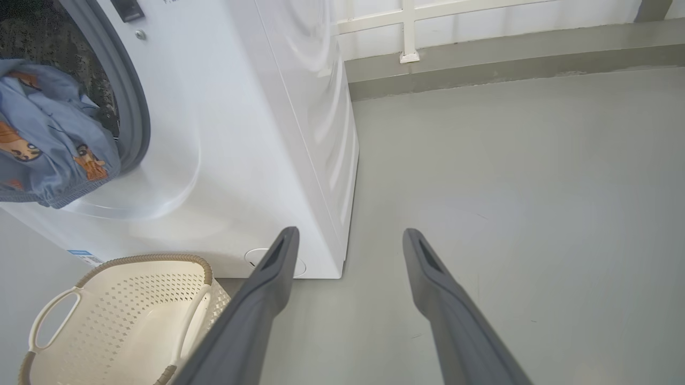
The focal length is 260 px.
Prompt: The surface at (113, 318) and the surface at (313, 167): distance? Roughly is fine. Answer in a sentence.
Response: The actual distance between the surface at (113, 318) and the surface at (313, 167) is close to 0.52 m.

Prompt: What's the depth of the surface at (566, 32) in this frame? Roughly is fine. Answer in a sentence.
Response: The distance between the lens and the surface at (566, 32) is 0.89 m.

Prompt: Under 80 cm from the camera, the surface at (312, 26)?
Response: Yes.

